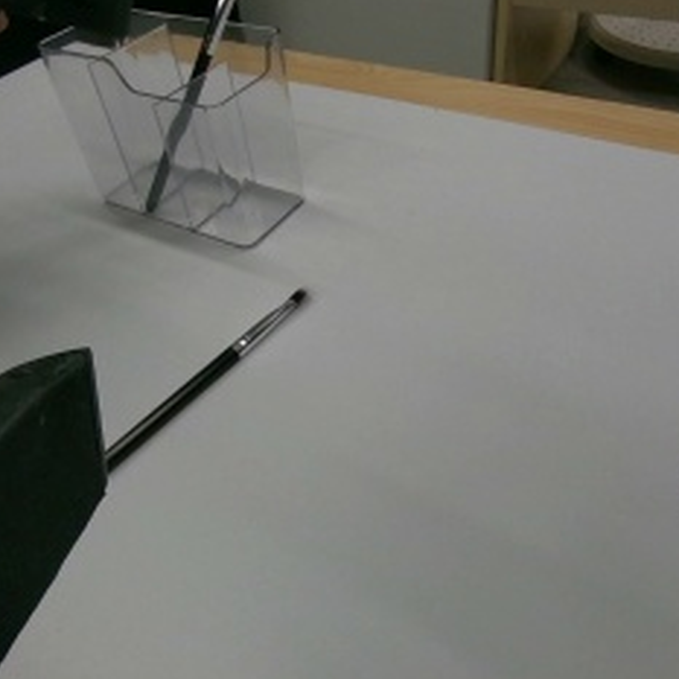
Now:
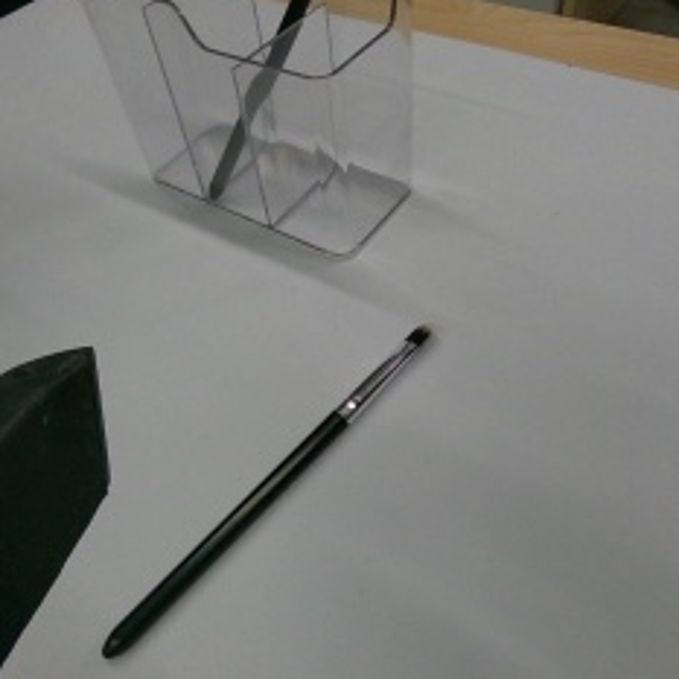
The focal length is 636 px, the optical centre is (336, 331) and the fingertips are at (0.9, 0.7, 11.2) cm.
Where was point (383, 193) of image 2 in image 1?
[280, 202]
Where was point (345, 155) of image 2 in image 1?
[240, 172]
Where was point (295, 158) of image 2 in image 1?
[213, 181]
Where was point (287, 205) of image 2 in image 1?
[206, 214]
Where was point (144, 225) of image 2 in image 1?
[95, 236]
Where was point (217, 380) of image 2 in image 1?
[143, 335]
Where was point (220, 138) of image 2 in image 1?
[154, 168]
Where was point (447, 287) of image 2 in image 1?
[330, 266]
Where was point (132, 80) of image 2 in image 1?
[85, 123]
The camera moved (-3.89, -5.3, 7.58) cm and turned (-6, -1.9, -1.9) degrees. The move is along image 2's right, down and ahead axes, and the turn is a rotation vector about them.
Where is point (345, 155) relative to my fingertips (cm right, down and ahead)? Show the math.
In image 1: (240, 172)
Lens distortion: small
Without the rotation = (240, 172) rotated by (6, 1.9, 1.9) degrees = (265, 97)
Parallax in x = 265 - 345 = -80 px
Pixels from centre = 265 - 336 = -71 px
Depth = (focal length · move right - pixels from centre · move ahead) / parallax = (636 · (-3.89) - (-71) · 7.58) / (-80) = (-2474.04 - (-538.18)) / (-80) = -1935.86 / (-80) = 24.2 cm
Right of the camera = (x - centre x) · depth / focal length = (345 - 336) · 24.2 / 636 = 0.3 cm
Down from the camera = (y - centre y) · depth / focal length = (155 - 331) · 24.2 / 636 = -6.7 cm
Offset = (right, down, depth) - fingertips = (0.3, -6.7, 24.2) - (0.9, 0.7, 11.2) = (-0.6, -7.4, 13.0) cm
Between the fingers? no
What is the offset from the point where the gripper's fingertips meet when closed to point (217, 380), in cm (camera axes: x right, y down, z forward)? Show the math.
In image 1: (143, 335)
Lens distortion: small
Without the rotation = (143, 335) rotated by (6, 1.9, 1.9) degrees = (166, 262)
Parallax in y = 262 - 380 = -118 px
Pixels from centre = 262 - 331 = -69 px
Depth = (focal length · move down - pixels from centre · move ahead) / parallax = (636 · (-5.3) - (-69) · 7.58) / (-118) = (-3370.8 - (-523.02)) / (-118) = -2847.78 / (-118) = 24.1 cm
Right of the camera = (x - centre x) · depth / focal length = (217 - 336) · 24.1 / 636 = -4.5 cm
Down from the camera = (y - centre y) · depth / focal length = (380 - 331) · 24.1 / 636 = 1.9 cm
Offset = (right, down, depth) - fingertips = (-4.5, 1.9, 24.1) - (0.9, 0.7, 11.2) = (-5.4, 1.2, 12.9) cm
Between the fingers? no
